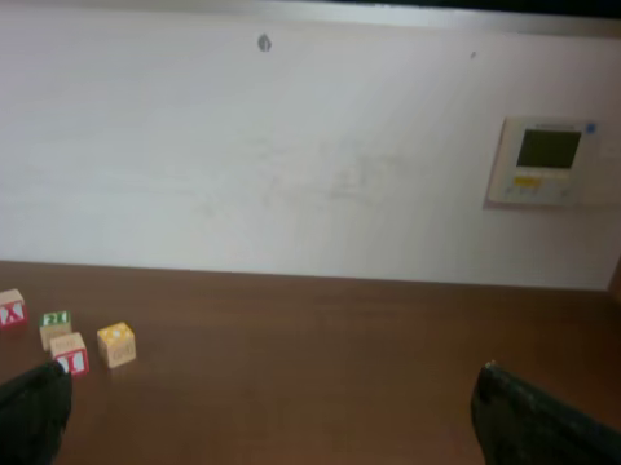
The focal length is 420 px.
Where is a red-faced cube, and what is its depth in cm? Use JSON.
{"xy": [7, 301], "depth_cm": 49.1}
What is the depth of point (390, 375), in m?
0.456
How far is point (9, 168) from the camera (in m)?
0.611
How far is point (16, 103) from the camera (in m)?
0.580
